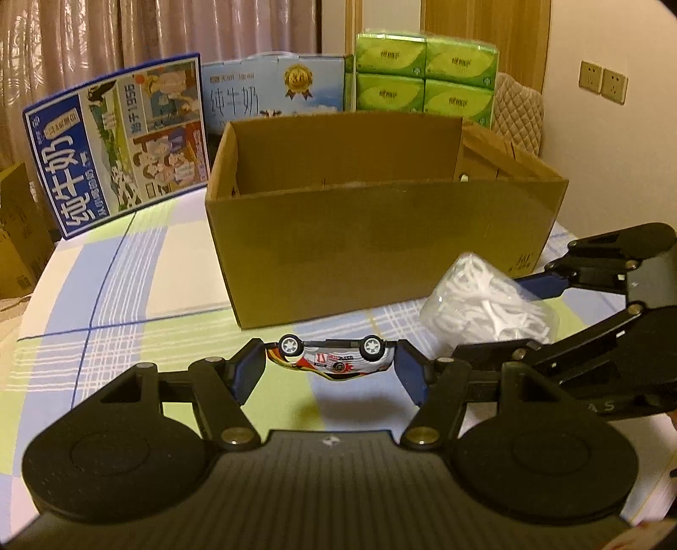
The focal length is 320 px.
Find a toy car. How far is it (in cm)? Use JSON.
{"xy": [334, 359], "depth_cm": 13.9}
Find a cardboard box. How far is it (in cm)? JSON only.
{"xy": [356, 213], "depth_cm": 21.4}
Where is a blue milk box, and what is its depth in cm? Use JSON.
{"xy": [269, 84], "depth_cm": 43.2}
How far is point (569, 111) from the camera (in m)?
0.661
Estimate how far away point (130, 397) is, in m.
0.076
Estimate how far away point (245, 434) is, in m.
0.060
